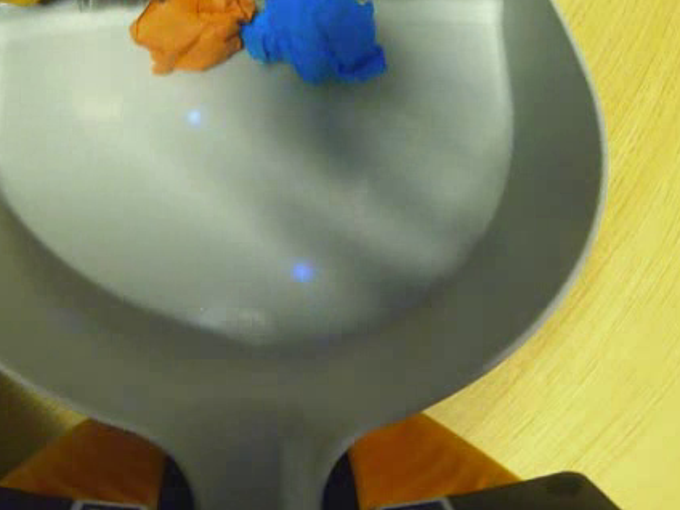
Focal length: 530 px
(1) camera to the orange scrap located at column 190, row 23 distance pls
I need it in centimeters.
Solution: 14.2 cm.
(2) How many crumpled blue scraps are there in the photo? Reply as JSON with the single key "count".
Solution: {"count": 1}
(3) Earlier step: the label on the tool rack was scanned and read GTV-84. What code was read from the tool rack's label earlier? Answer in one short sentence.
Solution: The label on the tool rack read GTV-84.
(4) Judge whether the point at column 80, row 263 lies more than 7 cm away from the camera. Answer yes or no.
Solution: Yes.
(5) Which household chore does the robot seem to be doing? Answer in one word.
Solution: Cleaning
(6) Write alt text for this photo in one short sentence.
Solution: A grey dustpan holds crumpled orange and blue scraps above a light wood surface.
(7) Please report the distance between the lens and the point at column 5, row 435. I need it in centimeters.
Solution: 16.9 cm.
